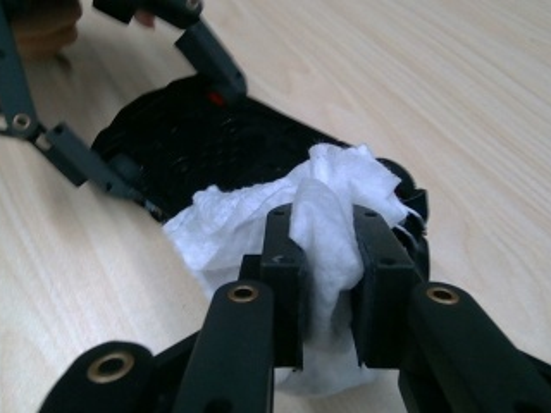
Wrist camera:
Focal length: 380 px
Depth estimate for the white wipe at (298, 214), please. Report lengths in cm. Roughly is fine.
about 8 centimetres
What's the range from the camera to the surface at (472, 234) in cm? Roughly is fine.
about 17 centimetres
Is the distance from the camera to the surface at (155, 348) smaller than the distance from the camera to the surface at (278, 133)? Answer yes or no.
yes
Say whether the surface at (85, 81) is located less than 10 centimetres from the camera that shot this. Answer yes or no.
no
Give the depth of the surface at (381, 55) relative to the camera. Report lengths in cm. Roughly is fine.
about 24 centimetres
Give the depth of the surface at (328, 293) relative to the camera. Report lengths in cm. Roughly is fine.
about 8 centimetres
